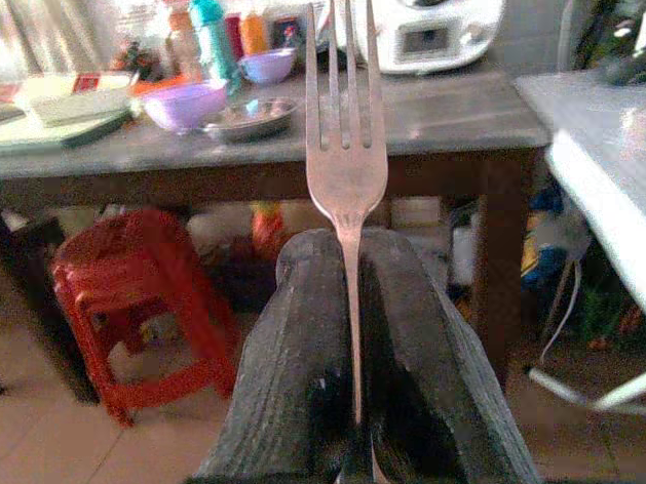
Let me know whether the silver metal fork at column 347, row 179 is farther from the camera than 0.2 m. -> No.
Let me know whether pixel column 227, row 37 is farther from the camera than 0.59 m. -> Yes.
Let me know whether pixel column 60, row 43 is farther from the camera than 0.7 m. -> Yes.
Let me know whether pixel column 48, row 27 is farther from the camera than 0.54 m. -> Yes.
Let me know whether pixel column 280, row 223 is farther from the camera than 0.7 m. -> Yes.
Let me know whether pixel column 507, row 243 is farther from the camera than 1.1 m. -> No.
